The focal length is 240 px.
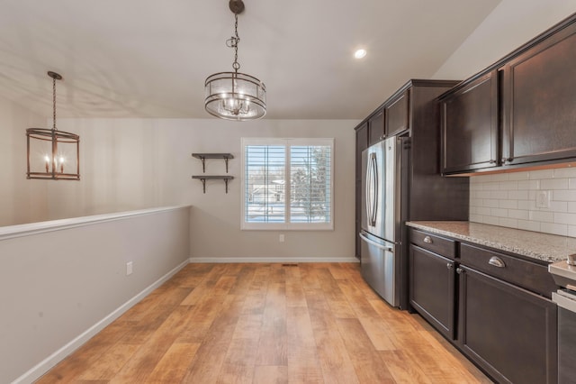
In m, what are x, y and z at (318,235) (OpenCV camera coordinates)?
(0.52, 0.75, 4.14)

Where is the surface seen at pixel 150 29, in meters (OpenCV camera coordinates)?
(-1.36, -1.62, 2.39)

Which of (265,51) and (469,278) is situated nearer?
(469,278)

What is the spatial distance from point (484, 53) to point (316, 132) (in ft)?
7.57

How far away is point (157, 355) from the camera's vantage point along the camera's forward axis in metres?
1.81

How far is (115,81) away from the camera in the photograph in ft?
10.4

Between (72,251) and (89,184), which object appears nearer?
(72,251)

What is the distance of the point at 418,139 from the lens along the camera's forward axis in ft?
7.83

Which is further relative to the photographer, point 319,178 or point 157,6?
point 319,178

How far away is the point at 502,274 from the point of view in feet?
4.66

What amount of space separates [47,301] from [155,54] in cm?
256

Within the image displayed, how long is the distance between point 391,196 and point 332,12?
6.14 ft

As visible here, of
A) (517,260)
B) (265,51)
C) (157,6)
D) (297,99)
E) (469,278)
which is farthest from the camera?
(297,99)

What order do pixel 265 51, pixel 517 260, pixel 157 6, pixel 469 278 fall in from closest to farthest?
pixel 517 260 → pixel 469 278 → pixel 157 6 → pixel 265 51

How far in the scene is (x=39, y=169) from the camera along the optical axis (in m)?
3.89

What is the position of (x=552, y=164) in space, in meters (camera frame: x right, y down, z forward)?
(1.62, -0.17, 1.47)

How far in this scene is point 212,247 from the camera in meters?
4.12

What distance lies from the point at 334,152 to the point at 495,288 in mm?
2961

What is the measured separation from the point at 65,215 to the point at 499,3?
254 inches

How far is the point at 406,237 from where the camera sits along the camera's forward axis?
2.42 meters

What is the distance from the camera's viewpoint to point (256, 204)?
409 centimetres

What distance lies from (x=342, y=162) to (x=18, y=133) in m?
5.17

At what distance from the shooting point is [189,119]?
411cm
